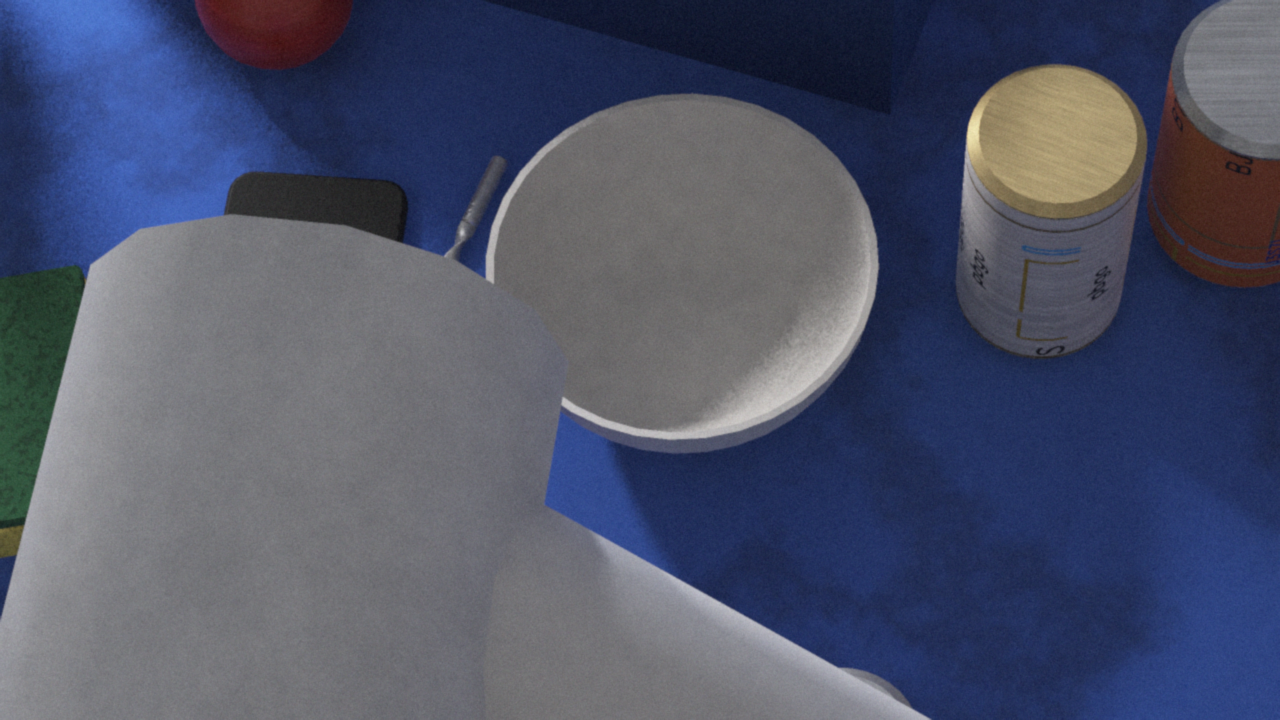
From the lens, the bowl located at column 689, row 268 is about 1.268m away.
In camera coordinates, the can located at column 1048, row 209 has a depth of 1.139m.
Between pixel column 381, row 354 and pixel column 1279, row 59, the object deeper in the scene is pixel column 1279, row 59.
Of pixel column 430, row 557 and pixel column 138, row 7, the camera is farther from pixel column 138, row 7.
